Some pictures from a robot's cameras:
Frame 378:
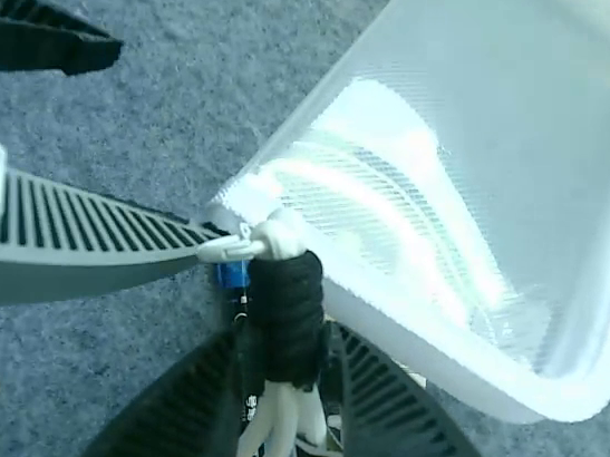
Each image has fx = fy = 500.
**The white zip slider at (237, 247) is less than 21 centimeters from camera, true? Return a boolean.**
true

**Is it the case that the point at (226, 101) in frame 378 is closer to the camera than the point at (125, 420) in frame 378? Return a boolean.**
false

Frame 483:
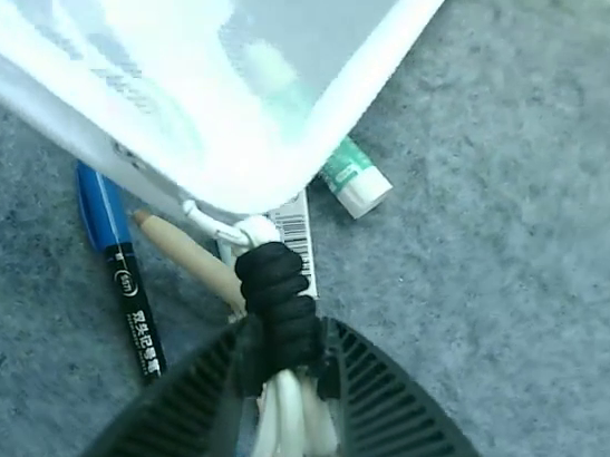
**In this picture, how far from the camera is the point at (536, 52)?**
Around 22 centimeters.

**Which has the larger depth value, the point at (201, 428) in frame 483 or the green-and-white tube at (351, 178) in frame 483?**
That's the green-and-white tube at (351, 178) in frame 483.

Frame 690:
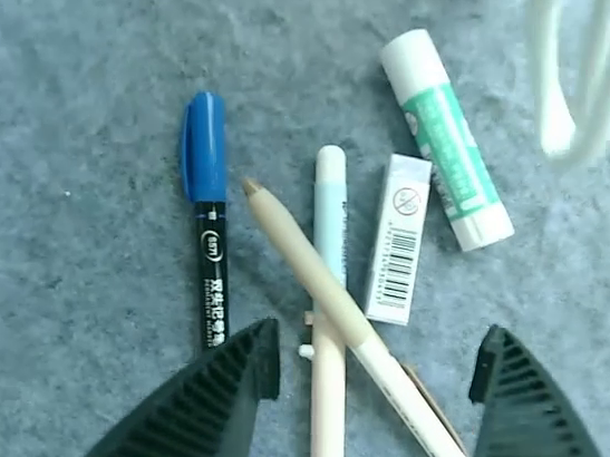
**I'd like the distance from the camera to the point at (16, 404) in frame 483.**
20 centimeters from the camera.

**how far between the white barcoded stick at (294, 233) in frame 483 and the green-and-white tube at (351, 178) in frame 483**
It's about 3 centimeters.

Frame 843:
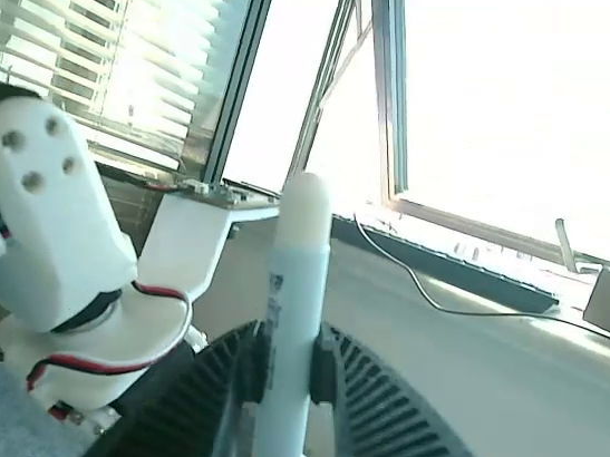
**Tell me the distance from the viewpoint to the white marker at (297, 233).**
I'd say 11 centimeters.

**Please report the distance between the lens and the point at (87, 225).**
Its depth is about 14 centimeters.

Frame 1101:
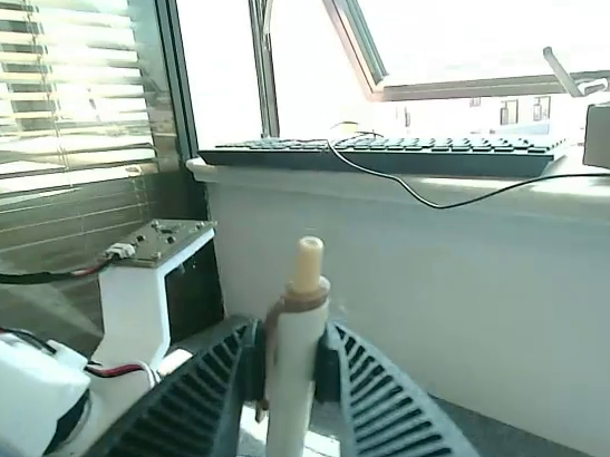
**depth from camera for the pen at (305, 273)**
11 centimeters or so.

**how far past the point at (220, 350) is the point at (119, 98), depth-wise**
That's about 58 centimeters.

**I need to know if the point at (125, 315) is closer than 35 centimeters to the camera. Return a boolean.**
true

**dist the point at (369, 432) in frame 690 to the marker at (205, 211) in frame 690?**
Around 10 centimeters, point to point.

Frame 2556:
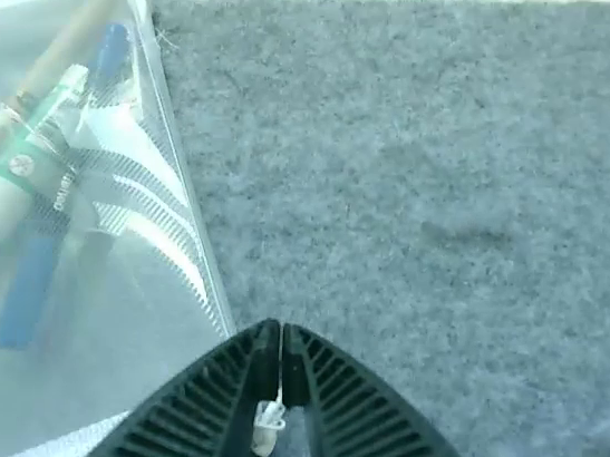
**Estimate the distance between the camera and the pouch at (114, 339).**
The pouch at (114, 339) sits about 18 centimeters away.

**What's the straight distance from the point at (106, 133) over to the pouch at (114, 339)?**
Looks like 9 centimeters.

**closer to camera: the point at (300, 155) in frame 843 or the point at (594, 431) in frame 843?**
The point at (594, 431) in frame 843 is nearer.

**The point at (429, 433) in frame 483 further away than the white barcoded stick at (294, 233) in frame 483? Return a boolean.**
false

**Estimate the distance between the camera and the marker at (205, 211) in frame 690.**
Close to 18 centimeters.

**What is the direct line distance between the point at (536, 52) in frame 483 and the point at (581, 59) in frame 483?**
That's roughly 2 centimeters.

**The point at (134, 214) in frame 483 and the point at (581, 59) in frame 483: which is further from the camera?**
The point at (581, 59) in frame 483, by depth.

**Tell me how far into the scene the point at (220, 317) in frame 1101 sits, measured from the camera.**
Estimated at 86 centimeters.

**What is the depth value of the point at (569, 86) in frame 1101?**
The point at (569, 86) in frame 1101 sits about 74 centimeters away.

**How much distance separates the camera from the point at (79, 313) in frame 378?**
Close to 21 centimeters.

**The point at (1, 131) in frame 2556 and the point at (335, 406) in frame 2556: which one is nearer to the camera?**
The point at (335, 406) in frame 2556 is the nearer one.

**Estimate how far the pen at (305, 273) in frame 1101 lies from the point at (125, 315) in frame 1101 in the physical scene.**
It's about 11 centimeters.

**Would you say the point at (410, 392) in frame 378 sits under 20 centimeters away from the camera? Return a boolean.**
true

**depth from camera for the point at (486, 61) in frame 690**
The point at (486, 61) in frame 690 sits about 20 centimeters away.

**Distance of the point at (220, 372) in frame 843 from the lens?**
About 10 centimeters.

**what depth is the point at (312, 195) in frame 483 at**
Somewhere near 21 centimeters.

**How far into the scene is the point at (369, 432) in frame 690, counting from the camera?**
That's 19 centimeters.

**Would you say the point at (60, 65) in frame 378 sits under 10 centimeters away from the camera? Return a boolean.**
false

